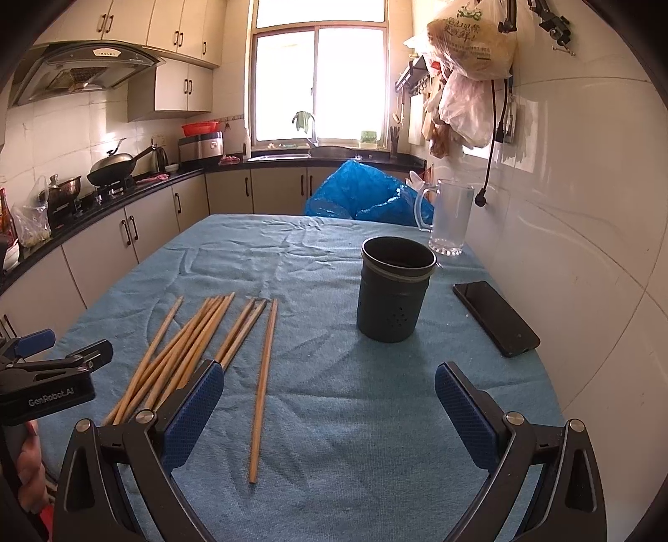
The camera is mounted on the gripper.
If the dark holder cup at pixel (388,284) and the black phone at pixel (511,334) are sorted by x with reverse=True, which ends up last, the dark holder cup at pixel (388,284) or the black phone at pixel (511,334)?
the dark holder cup
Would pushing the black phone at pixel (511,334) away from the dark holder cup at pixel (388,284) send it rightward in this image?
yes
